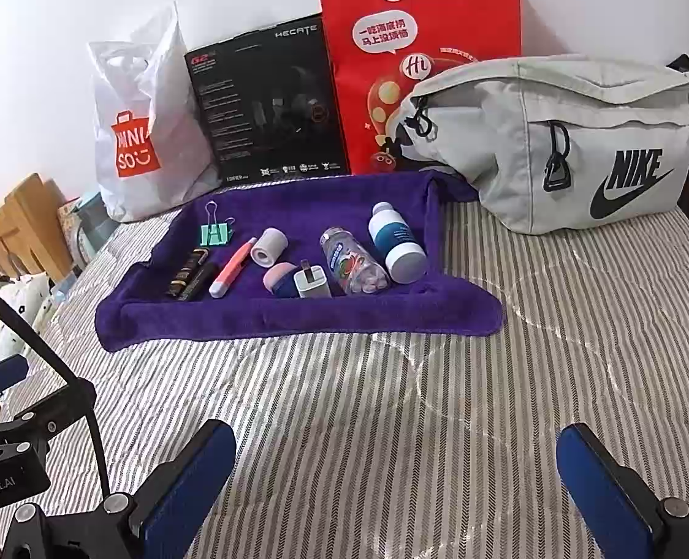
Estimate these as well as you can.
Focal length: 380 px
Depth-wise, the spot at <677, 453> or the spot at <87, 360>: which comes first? The spot at <677, 453> is in front.
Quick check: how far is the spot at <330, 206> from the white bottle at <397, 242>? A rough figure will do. That's roughly 15 centimeters.
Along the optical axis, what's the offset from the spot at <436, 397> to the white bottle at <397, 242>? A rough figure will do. 7 centimeters.
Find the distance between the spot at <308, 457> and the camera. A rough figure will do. It's roughly 23 centimeters from the lens.
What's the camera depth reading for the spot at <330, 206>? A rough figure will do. Looks like 45 centimeters.
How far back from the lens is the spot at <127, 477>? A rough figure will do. Approximately 24 centimeters.
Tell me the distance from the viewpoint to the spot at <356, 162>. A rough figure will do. 49 centimeters.
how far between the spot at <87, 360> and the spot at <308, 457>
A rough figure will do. It's about 31 centimeters.
